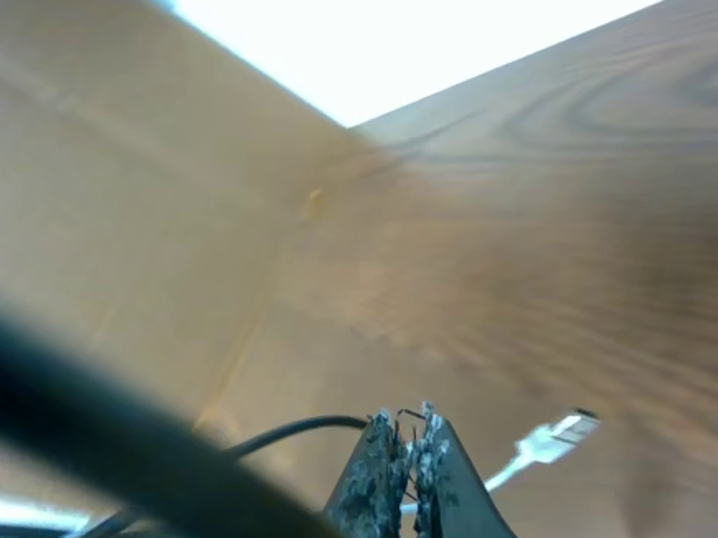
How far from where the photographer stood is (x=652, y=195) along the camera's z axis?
0.35 meters

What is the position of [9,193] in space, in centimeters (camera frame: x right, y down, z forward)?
(-51.1, -11.0, 81.9)

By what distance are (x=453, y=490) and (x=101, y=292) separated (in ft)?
2.98

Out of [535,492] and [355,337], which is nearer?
[535,492]

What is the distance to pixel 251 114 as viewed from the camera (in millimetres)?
948

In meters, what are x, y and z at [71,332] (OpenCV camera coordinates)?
(-0.445, 0.099, 0.863)

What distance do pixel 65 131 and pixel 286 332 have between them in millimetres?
453

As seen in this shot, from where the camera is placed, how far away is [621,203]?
0.37 m

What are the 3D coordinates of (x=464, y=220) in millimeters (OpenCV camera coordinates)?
(108, -49, 539)

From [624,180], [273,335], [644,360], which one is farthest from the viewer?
[273,335]

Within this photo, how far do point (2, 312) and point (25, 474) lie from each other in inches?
10.00

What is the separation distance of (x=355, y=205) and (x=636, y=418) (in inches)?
22.54

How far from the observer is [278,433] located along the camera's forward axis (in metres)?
0.68

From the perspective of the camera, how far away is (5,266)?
823 millimetres

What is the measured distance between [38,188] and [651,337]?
85.3 centimetres

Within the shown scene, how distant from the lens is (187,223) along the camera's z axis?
0.92m

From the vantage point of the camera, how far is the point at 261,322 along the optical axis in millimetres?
927

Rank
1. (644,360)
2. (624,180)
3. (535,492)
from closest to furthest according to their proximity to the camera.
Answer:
1. (644,360)
2. (535,492)
3. (624,180)

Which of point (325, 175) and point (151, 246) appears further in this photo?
point (325, 175)

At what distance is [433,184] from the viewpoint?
63.2 cm

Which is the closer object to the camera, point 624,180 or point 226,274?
point 624,180

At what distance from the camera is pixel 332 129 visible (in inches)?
39.81

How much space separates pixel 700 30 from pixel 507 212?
20.1 centimetres
